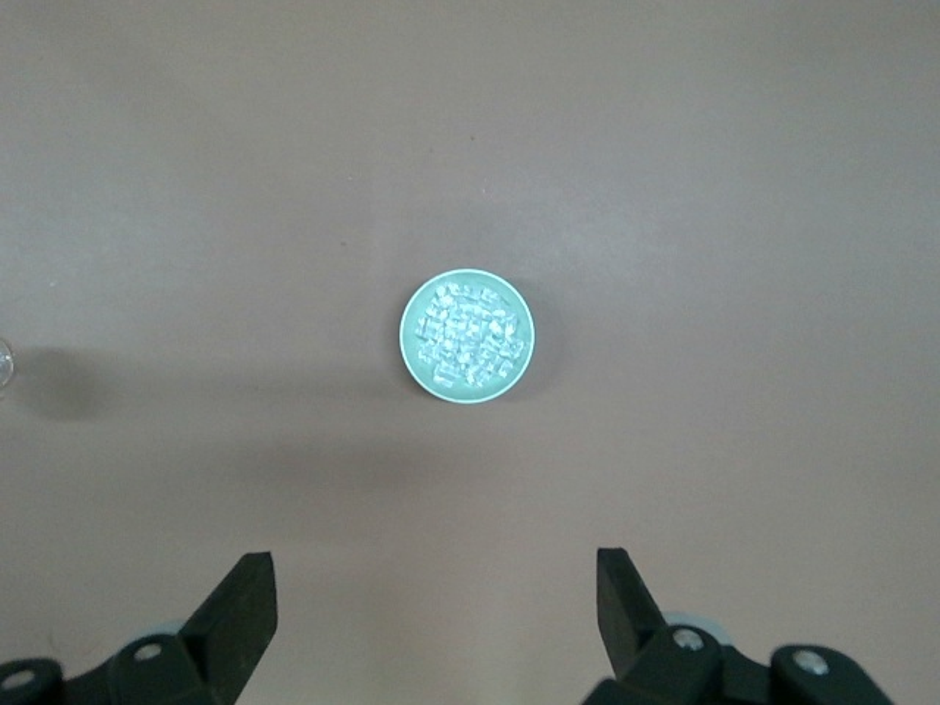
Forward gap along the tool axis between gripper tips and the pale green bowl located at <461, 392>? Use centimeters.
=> 43.0cm
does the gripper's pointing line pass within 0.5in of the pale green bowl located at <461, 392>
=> no
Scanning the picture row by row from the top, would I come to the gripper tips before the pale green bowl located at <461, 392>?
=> no
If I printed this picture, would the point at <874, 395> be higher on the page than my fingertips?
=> yes
